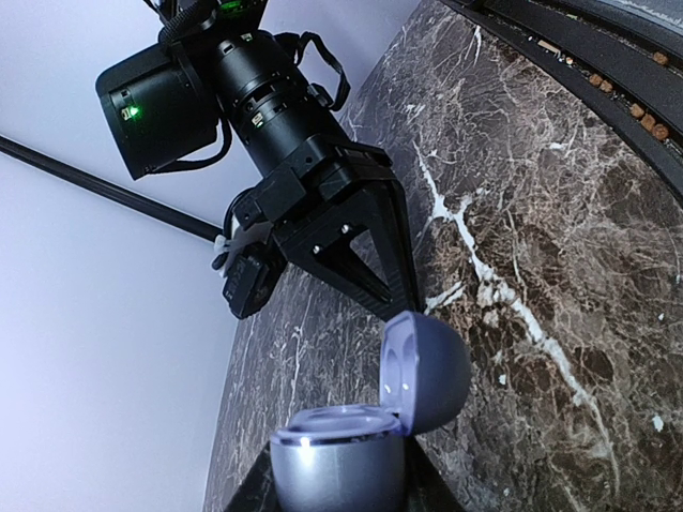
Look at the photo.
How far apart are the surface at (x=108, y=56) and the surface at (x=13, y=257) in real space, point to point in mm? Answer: 482 millimeters.
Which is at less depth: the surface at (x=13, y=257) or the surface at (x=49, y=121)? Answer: The surface at (x=13, y=257).
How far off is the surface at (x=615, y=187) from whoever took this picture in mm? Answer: 118 millimeters.
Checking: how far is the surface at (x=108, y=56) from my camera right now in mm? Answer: 579 millimeters.
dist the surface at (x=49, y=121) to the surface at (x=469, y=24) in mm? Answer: 945 millimeters.
